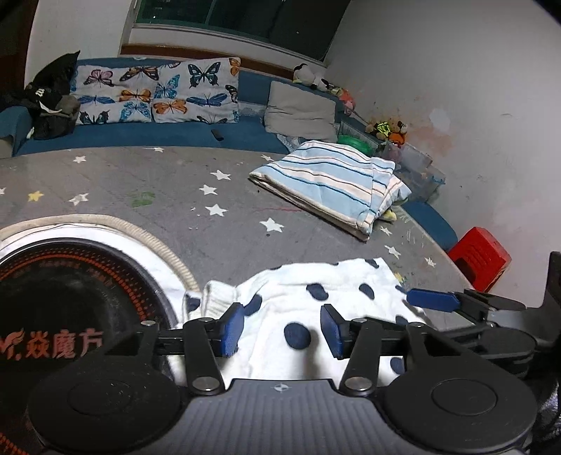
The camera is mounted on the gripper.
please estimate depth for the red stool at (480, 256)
Roughly 108.2 centimeters.

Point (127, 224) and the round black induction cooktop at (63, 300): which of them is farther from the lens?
It would be point (127, 224).

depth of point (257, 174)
I'd estimate 38.4 centimeters.

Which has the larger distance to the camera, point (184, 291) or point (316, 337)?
I'd go with point (184, 291).

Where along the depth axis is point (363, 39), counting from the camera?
The camera is 188.5 centimeters from point (363, 39).

